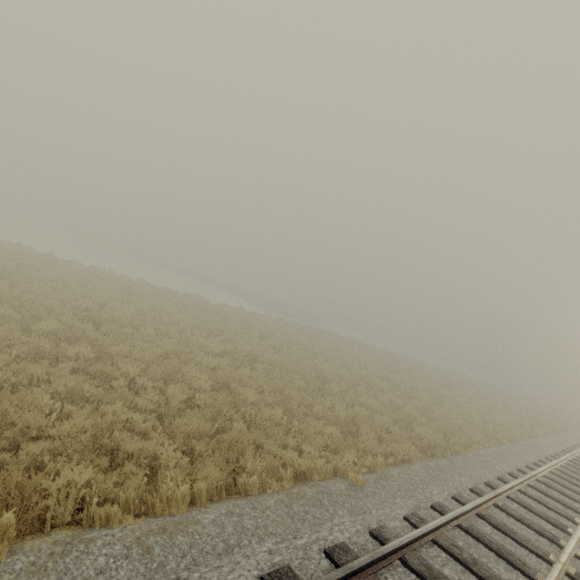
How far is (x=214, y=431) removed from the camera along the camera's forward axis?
8.42 m

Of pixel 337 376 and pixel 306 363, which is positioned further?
pixel 306 363

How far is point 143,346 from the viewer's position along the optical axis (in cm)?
1221

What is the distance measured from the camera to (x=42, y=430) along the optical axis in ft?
20.9

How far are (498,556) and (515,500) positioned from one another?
328 cm

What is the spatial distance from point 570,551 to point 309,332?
86.1 ft

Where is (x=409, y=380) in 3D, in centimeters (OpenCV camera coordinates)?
(838, 641, 2407)

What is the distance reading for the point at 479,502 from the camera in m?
7.08

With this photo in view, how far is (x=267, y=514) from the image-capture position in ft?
17.4

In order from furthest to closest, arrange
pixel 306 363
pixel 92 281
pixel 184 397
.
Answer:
pixel 92 281 → pixel 306 363 → pixel 184 397

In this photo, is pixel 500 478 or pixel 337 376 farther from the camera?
pixel 337 376

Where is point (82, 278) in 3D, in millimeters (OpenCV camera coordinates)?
(-11499, -537, 20656)

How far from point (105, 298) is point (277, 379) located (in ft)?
29.4

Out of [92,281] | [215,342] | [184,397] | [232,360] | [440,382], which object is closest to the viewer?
[184,397]

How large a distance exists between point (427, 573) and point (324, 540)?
149cm

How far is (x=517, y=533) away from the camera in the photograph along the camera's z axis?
665 cm

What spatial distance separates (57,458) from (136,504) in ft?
5.11

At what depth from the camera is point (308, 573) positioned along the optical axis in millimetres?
4190

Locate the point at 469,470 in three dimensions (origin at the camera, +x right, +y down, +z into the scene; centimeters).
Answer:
(526, 531, 995)

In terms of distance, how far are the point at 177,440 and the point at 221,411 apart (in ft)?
6.29

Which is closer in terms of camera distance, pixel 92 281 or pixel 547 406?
pixel 92 281
